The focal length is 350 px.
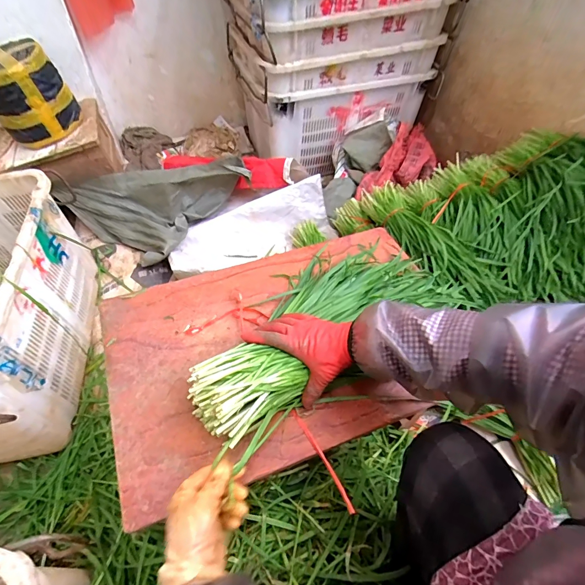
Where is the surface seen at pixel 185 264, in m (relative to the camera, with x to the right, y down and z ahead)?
(-0.330, -0.082, 1.080)

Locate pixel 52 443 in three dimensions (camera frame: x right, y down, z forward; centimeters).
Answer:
(-55.6, 34.9, 78.3)

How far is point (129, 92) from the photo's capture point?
1549 mm

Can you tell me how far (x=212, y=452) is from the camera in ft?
1.54

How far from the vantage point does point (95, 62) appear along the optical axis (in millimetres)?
1398

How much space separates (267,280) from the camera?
677 mm

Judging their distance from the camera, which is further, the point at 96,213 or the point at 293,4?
the point at 96,213

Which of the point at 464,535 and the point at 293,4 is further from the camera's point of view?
the point at 293,4

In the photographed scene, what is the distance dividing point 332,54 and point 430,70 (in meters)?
0.42

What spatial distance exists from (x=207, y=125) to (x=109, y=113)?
0.46m

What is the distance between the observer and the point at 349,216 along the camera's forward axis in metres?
1.14

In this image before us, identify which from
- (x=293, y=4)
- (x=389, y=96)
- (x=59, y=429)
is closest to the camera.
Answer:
(x=59, y=429)

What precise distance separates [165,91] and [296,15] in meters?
0.79

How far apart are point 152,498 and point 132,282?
0.81 meters

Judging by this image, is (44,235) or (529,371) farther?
(44,235)

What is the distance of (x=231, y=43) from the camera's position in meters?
1.52

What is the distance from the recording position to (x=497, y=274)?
893 millimetres

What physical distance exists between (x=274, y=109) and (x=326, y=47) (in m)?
0.24

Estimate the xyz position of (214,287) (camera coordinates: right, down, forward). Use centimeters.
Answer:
(-14.8, -0.8, 66.1)

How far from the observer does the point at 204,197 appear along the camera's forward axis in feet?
4.30

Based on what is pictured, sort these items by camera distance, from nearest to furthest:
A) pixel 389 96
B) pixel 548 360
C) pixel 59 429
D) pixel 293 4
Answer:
pixel 548 360, pixel 59 429, pixel 293 4, pixel 389 96

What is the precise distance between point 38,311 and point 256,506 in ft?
2.08

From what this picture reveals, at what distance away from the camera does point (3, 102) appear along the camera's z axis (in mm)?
1056
